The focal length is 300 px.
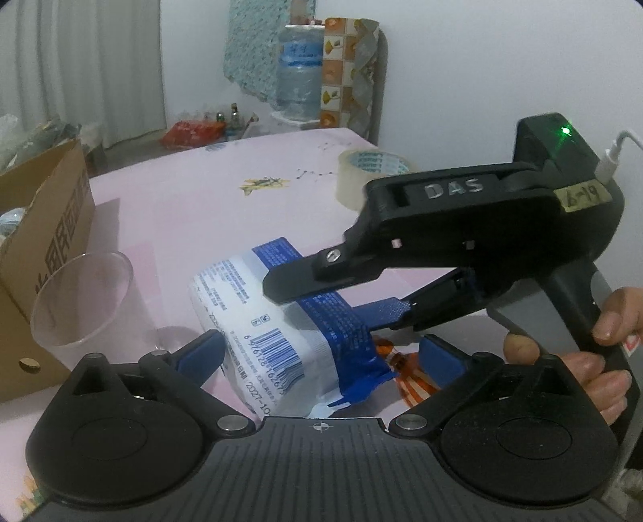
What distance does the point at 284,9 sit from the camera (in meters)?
1.175

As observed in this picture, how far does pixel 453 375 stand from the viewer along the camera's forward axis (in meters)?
0.094

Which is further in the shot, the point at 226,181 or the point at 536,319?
the point at 226,181

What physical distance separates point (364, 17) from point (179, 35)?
1814 millimetres

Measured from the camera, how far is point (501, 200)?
0.088 meters

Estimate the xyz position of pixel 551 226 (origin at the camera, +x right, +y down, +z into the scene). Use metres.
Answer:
(0.094, -0.016, 0.097)

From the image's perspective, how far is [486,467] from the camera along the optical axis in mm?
41

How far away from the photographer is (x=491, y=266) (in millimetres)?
121

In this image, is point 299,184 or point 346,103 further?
point 346,103

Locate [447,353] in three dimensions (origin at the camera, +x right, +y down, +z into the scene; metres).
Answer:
(0.046, 0.032, 0.101)

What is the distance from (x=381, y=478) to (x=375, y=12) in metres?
1.218

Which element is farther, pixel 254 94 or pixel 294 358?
pixel 254 94

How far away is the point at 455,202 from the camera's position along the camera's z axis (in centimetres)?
9.1

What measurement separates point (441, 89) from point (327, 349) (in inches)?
35.75

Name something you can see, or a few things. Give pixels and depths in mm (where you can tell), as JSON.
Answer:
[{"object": "clear plastic cup", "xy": [84, 297]}, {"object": "blue-and-white tissue pack", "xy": [281, 321], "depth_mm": 143}, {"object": "water jug", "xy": [299, 68]}, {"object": "cardboard box", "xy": [44, 241]}, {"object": "pink table", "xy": [193, 201], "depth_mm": 361}]

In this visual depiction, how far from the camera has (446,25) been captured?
0.611 meters

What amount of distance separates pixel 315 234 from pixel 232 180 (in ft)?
0.583

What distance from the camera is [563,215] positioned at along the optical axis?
0.304 ft
